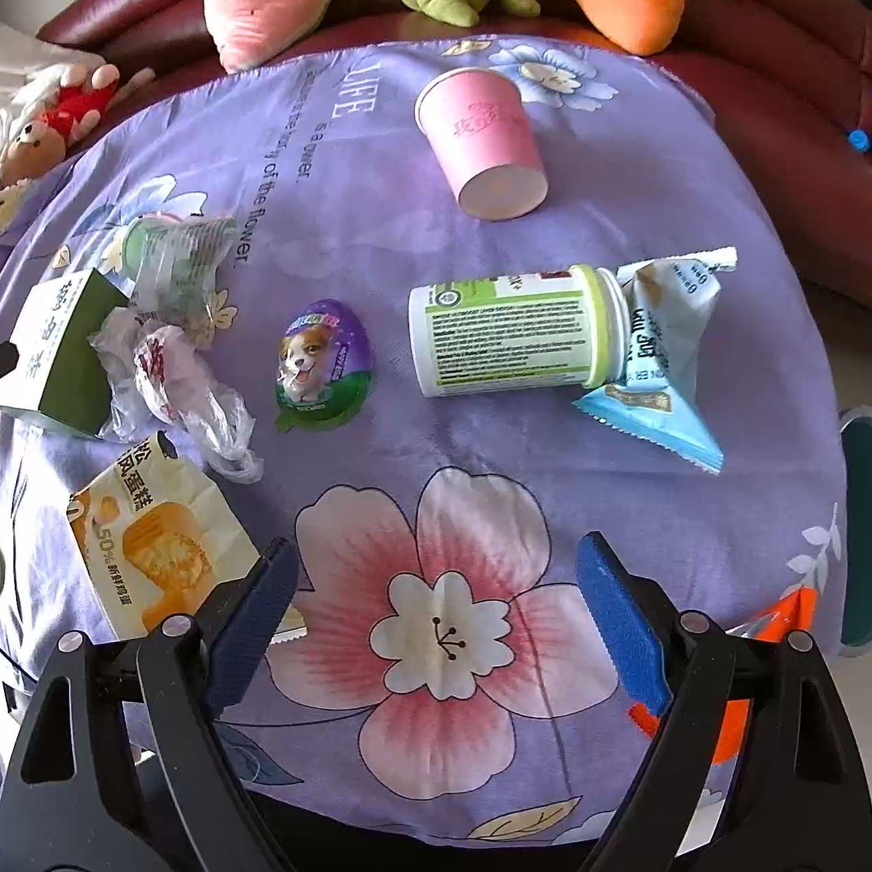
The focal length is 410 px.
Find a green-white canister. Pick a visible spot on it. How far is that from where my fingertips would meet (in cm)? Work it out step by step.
Where the fingertips would meet: at (439, 546), depth ≈ 12.9 cm
Green-white canister: at (510, 339), depth ≈ 15.5 cm
Forward = object depth - fingertip depth = 15.5 - 12.9 = 2.6 cm
Right of the fingertips ≈ 2.8 cm
Down from the fingertips ≈ -7.2 cm
Total distance = sqrt(forward^2 + right^2 + down^2) = sqrt(2.6^2 + 2.8^2 + (-7.2)^2) = 8.2 cm
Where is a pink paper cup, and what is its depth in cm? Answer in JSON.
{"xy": [487, 145], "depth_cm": 17.9}
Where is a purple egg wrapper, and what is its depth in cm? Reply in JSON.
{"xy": [322, 363], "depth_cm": 18.3}
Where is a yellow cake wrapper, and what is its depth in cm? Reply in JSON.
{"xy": [155, 537], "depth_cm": 15.1}
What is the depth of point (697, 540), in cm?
16.7
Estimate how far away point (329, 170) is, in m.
0.249
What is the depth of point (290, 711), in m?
0.162
